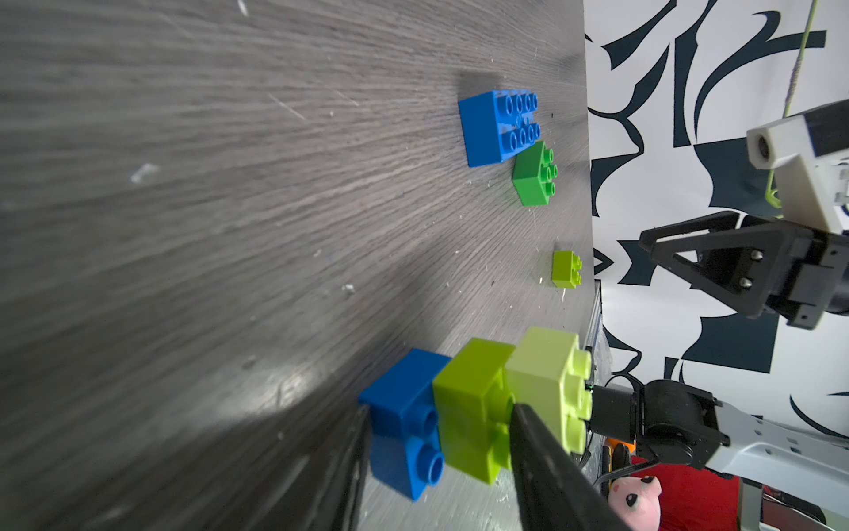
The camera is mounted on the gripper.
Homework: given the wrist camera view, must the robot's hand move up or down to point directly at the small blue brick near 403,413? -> up
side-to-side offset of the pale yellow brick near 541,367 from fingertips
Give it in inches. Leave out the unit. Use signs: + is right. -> 1.3
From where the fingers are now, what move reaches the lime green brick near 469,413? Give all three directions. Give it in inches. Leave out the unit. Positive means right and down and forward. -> (0.4, -0.5, -0.3)
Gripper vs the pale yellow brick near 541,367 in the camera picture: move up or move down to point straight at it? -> up
